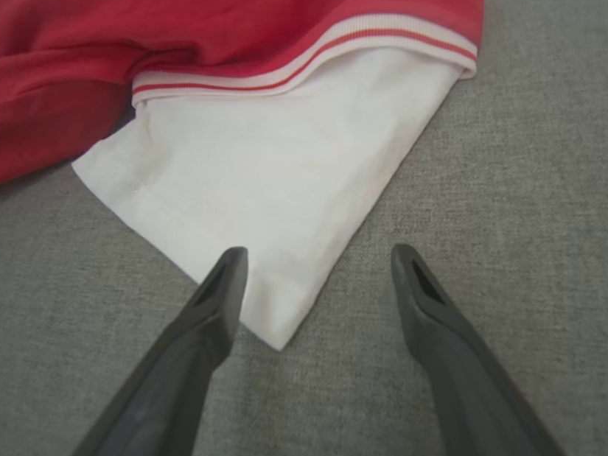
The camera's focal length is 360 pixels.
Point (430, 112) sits 12.6 cm from the camera.
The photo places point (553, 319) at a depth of 8.1 cm.
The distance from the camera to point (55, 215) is 17.3 cm.
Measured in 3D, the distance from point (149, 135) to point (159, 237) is 5.1 cm.
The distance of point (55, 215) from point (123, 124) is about 5.4 cm.
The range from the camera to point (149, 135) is 16.3 cm.
